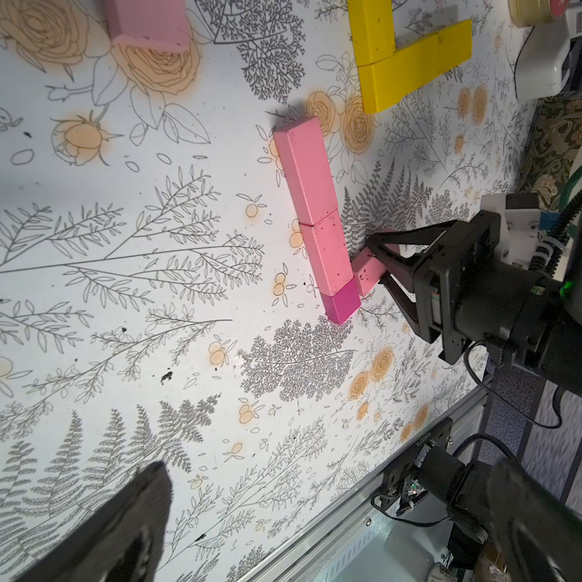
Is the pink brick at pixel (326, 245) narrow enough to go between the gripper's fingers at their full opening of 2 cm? No.
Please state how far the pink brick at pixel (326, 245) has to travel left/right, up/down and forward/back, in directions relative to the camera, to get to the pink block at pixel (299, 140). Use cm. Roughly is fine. Left 2 cm, up 6 cm and back 4 cm.
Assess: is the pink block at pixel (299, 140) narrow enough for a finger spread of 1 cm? No.
